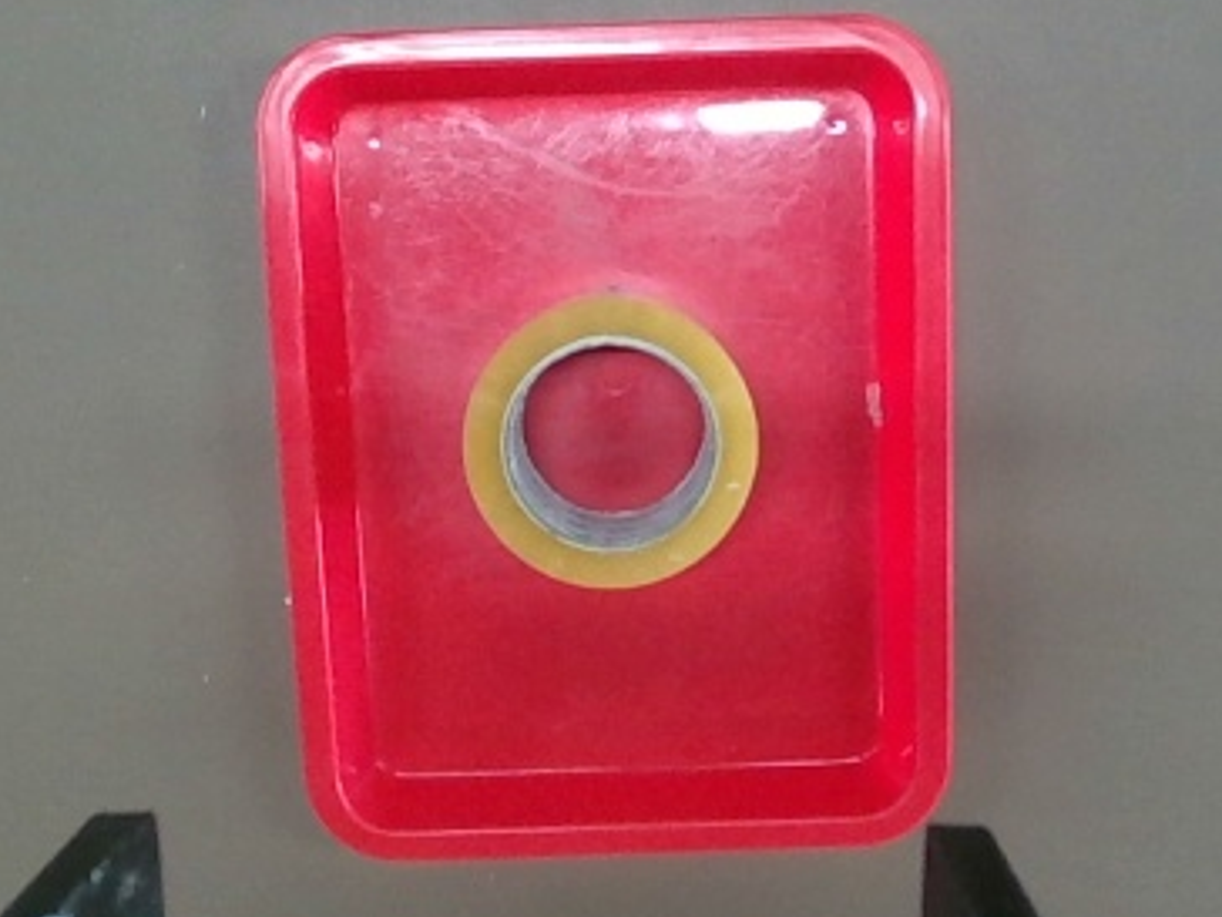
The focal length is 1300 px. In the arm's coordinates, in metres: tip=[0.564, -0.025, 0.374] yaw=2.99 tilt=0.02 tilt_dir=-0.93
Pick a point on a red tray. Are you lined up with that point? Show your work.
Red tray: at (626, 586)
Going straight down, the gripper lands at: (617, 431)
Error right in the picture ≈ 0.004 m
Error up in the picture ≈ -0.053 m
Picture right, in the arm's axes = (cos(yaw), sin(yaw)) = (cos(2.99), sin(2.99)) = (-0.989, 0.151)
Picture up, in the arm's axes = (-sin(yaw), cos(yaw)) = (-0.151, -0.989)
Move = error right · picture right + error up · picture up = 0.004 · (-0.989, 0.151) + (-0.053) · (-0.151, -0.989) = (0.004, 0.053) m
Target = tip + move = (0.564, -0.025) + (0.004, 0.053) = (0.568, 0.028) m
Length of the move = √(0.004² + 0.053²) = 0.053 m
Lined up (within 0.02 m)? 0.053 ≥ 0.02, so no
